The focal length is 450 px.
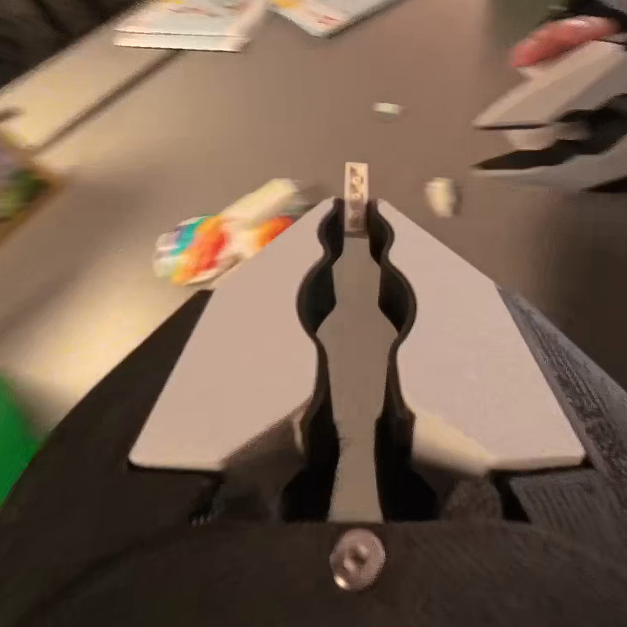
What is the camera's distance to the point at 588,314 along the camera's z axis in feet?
0.814

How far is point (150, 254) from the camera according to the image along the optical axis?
369mm

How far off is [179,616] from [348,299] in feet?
0.831

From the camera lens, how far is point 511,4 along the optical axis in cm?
40.2

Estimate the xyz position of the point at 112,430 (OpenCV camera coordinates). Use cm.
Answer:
(-2.9, 1.6, 7.5)

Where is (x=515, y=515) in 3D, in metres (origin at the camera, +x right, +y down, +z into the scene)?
(0.027, 0.026, 0.062)

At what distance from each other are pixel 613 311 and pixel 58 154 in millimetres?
513

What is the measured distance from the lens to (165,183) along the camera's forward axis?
40.7 cm

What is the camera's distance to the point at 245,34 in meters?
0.493

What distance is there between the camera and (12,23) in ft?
8.851

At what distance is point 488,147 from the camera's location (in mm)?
325

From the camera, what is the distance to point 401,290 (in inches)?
3.90

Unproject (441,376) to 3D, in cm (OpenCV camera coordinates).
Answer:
(2.2, 1.0, 7.7)

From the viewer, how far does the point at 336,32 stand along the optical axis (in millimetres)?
456
